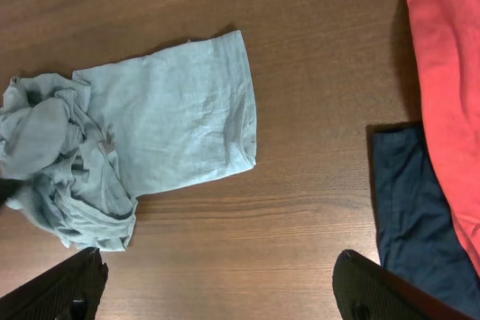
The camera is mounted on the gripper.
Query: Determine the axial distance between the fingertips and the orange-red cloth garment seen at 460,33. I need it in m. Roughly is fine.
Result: Close to 0.21m.
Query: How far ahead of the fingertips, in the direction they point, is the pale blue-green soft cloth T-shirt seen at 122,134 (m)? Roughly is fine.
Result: 0.29m ahead.
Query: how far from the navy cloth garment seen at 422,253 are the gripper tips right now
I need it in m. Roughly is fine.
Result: The navy cloth garment seen at 422,253 is 0.32m away.
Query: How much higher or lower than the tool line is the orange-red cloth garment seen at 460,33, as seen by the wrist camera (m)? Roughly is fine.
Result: That's 0.06m up, gripper frame.
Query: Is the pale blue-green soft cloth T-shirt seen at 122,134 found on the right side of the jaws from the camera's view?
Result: no
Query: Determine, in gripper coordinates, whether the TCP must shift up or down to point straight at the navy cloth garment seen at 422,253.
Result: Shift down.
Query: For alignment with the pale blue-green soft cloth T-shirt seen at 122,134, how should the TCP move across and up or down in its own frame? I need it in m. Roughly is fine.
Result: Shift 0.13m left and 0.06m down.
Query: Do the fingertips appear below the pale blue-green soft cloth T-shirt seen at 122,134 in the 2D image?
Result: Yes.
